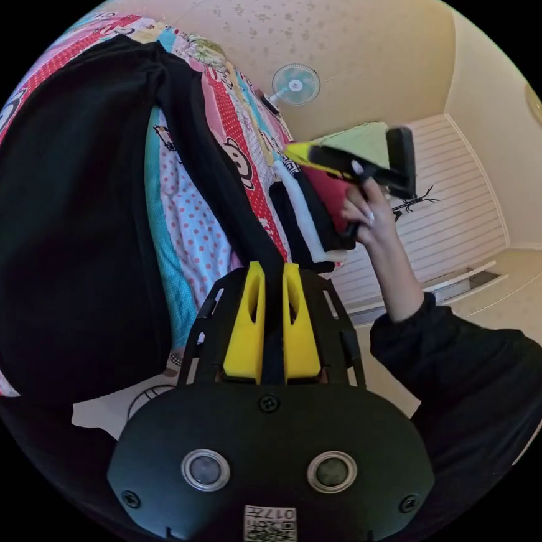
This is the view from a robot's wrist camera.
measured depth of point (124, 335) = 0.118 meters.
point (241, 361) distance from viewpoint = 0.065 meters.
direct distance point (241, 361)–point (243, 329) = 0.016 meters.
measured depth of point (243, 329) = 0.077 meters.
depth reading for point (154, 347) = 0.144 meters.
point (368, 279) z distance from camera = 1.850 meters.
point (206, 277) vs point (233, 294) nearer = Point (233, 294).
